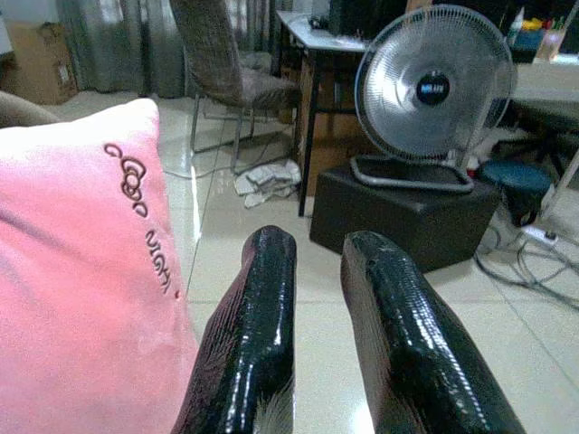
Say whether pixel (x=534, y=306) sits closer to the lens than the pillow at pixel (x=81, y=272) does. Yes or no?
no
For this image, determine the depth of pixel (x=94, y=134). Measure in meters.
roughly 0.32m
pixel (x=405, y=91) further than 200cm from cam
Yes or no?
no
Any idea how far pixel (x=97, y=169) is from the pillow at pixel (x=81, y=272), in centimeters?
roughly 9cm
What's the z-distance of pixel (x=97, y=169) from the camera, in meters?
roughly 0.31m
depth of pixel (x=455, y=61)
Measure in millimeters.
roughly 1038mm
